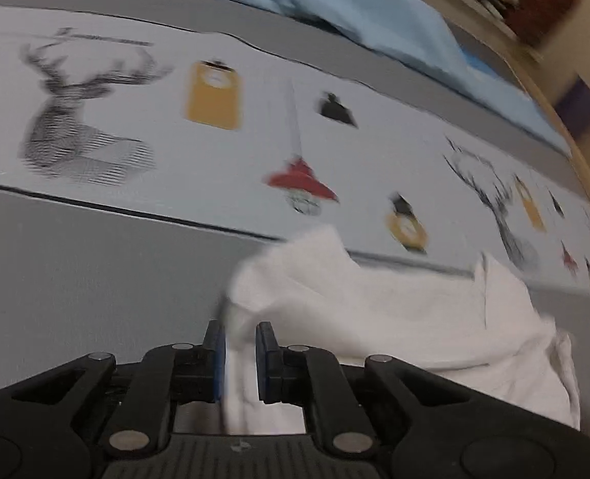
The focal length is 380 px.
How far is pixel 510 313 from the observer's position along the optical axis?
387mm

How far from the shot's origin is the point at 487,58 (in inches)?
46.31

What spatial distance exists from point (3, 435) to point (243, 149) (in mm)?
349

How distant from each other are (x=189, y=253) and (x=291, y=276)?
81 mm

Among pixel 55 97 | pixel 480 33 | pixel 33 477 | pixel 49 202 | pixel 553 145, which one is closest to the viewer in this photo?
pixel 33 477

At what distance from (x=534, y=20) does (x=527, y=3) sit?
0.305ft

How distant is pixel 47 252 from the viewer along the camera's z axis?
233 millimetres

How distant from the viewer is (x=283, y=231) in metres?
0.34

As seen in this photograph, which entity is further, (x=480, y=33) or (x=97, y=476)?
(x=480, y=33)

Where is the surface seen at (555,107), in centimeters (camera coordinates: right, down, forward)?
(112.1, -54.2, 126.6)

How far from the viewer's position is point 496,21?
121.4 cm

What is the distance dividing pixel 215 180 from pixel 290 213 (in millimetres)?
75

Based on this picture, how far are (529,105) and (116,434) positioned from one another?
140.0cm

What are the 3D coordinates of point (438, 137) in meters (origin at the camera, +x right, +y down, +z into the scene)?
(0.242, -0.167, 0.587)

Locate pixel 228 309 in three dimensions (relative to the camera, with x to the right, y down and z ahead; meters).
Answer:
(-0.046, 0.049, 0.262)

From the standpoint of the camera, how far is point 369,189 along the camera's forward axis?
425 millimetres

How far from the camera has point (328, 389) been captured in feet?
0.27

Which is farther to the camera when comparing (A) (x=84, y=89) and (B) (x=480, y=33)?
(B) (x=480, y=33)

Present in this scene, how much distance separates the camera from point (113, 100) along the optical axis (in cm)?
33.4

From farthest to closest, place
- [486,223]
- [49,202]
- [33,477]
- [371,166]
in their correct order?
[486,223], [371,166], [49,202], [33,477]

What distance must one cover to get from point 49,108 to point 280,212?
0.811 feet

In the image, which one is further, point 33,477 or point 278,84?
point 278,84

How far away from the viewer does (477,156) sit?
623 mm
